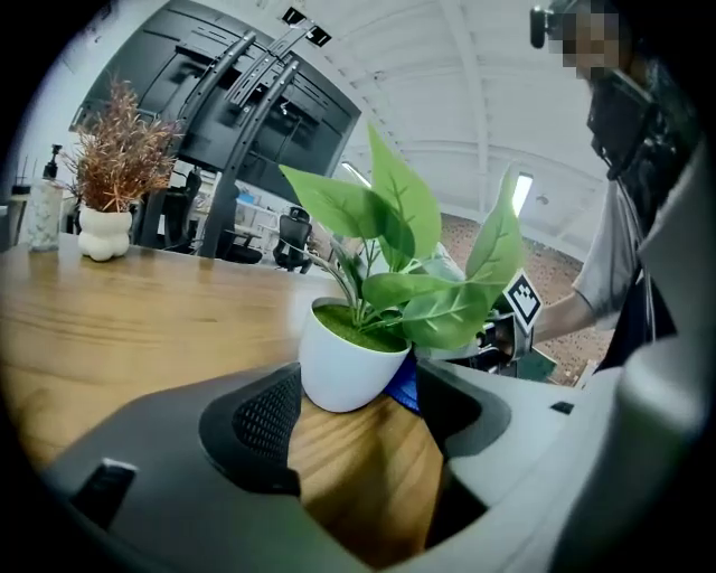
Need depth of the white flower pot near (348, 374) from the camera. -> It's 4.3 in away.
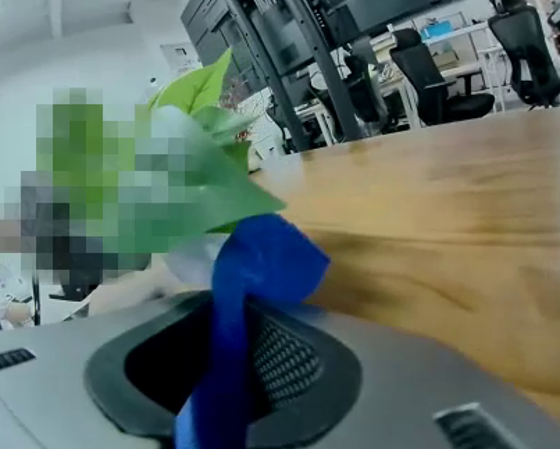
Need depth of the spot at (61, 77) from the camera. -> It's 35.7 in away.
